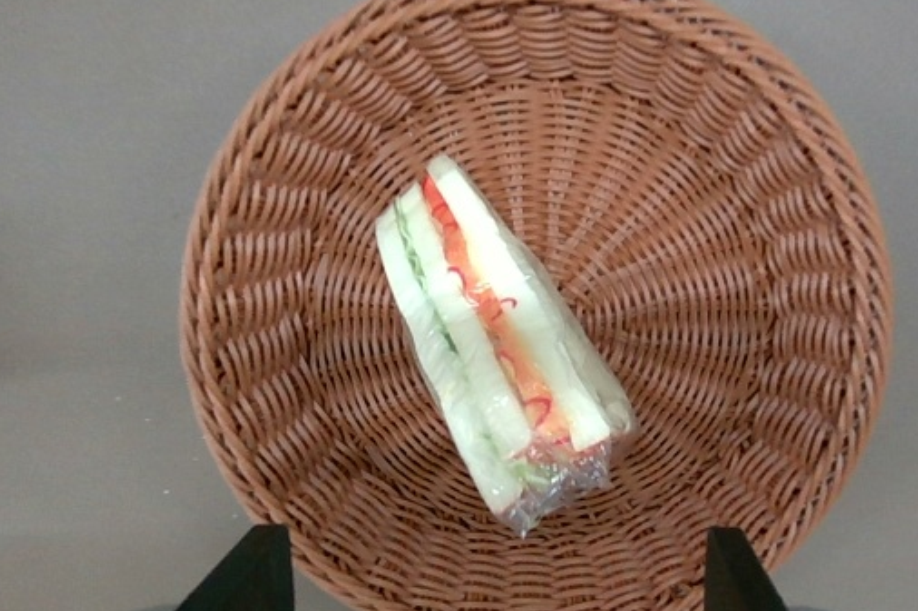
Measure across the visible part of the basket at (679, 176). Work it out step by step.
Actual size ≈ 29.1 cm
Edges: (247, 508), (825, 106)
Apparent size = √((825 − 247)² + (508 − 106)²) = 704 px
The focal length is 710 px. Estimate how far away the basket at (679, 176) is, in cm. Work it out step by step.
Distance from the camera = focal length × actual size / apparent size = 710 × 29.1 / 704 = 29.3 cm
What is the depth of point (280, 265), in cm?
31.4
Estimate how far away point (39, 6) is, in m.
0.321
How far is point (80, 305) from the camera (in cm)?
34.2
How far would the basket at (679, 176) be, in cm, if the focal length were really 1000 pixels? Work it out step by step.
Distance from the camera = focal length × actual size / apparent size = 1000 × 29.1 / 704 = 41.3 cm
